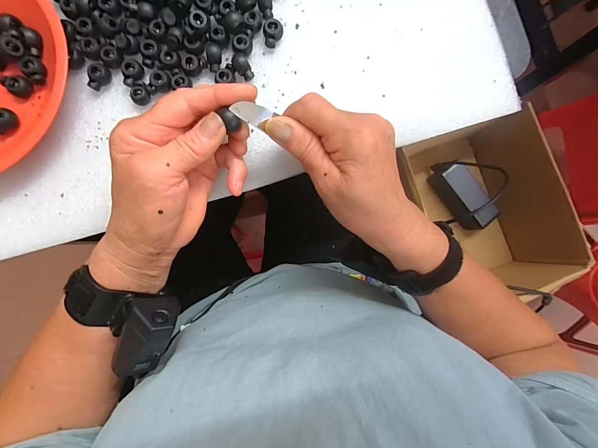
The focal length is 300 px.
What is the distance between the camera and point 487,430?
18.0 cm

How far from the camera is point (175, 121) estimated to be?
0.20m

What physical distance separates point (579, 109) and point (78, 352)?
1.36m

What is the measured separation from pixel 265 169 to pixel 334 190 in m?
0.09

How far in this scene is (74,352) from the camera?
0.23 meters

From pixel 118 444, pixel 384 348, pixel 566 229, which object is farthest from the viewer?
pixel 566 229

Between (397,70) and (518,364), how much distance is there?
0.929 feet

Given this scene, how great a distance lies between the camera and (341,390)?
21.0 centimetres

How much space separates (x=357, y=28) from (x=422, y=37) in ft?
0.19

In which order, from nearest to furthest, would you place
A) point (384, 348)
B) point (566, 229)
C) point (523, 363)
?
point (384, 348), point (523, 363), point (566, 229)

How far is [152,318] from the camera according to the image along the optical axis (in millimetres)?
206

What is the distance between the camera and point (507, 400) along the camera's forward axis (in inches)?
8.22

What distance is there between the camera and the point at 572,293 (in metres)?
0.67

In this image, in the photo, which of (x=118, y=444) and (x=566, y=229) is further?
(x=566, y=229)

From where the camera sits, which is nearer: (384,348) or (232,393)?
(232,393)

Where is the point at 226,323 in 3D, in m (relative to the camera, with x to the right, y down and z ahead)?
(-0.072, 0.098, 0.295)

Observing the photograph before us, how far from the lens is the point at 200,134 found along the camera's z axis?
0.21 meters

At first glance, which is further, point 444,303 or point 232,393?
point 444,303

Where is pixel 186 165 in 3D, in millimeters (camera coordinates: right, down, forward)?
(-76, -40, 202)

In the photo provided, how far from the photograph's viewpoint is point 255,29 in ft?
0.87

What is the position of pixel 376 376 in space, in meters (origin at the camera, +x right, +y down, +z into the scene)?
(0.056, 0.109, 0.215)

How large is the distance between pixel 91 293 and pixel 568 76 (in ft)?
4.58

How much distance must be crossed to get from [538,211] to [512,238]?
0.09 metres
